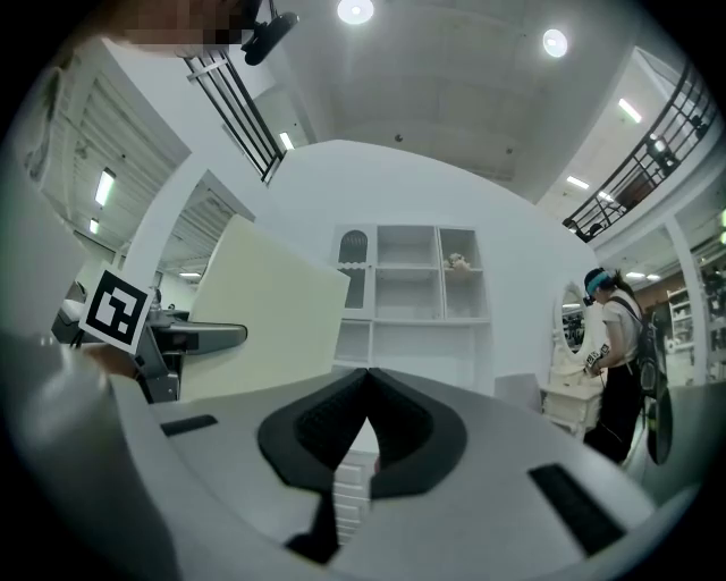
direct distance point column 387, row 187–point column 496, row 326 (m)	1.539
direct distance point column 507, row 276–point column 479, row 218 (m)	0.577
direct distance point column 284, row 280–point column 361, row 375 (m)	0.199
point column 496, row 326 observed depth (m)	1.041
closest between point column 520, row 252 and point column 387, row 187	point column 520, row 252
distant one of point column 479, row 218, point column 507, row 276	point column 479, row 218
lens-to-point column 284, row 280 distance (m)	0.244
